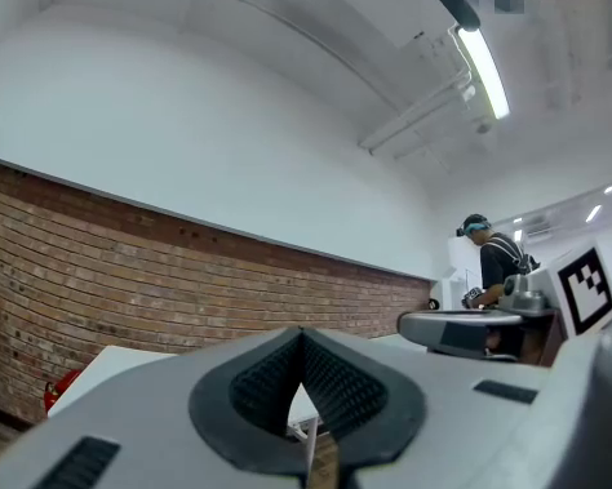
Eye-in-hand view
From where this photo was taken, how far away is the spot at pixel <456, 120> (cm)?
It's roughly 199.8 cm from the lens.
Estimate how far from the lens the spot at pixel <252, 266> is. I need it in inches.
Estimated at 48.5 in.
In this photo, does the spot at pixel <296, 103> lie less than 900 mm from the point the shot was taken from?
no
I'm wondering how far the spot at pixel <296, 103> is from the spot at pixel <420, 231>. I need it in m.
About 2.334 m.
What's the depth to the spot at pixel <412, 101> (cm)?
Estimated at 192.9 cm.
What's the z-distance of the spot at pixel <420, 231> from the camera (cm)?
Depth: 262.6 cm.
